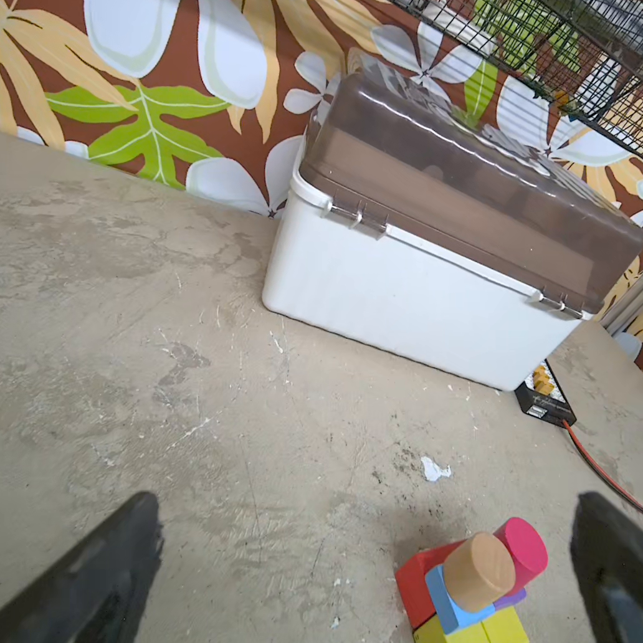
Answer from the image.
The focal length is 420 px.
Q1. How much up-down offset separates the tan cylinder at (478, 567) from the TCP's approach line in the tool frame? In cm, please.
A1. 14.4 down

Q2. In the approach direction, what's the distance between the fingertips and the brown lid at (450, 180)? In cm, please.
A2. 28.4

Q3. Tell me how to nudge the arm so it's aiming right at the brown lid at (450, 180). In cm, please.
A3. 7.4 to the right, then 0.1 up

Q4. How far across, left or right, is the blue block at (453, 619) from the jaws? In cm, please.
A4. 5.1 to the right

Q5. How far must I translate sideways so my jaws align with the pink cylinder at (516, 533)? In cm, please.
A5. 9.3 to the right

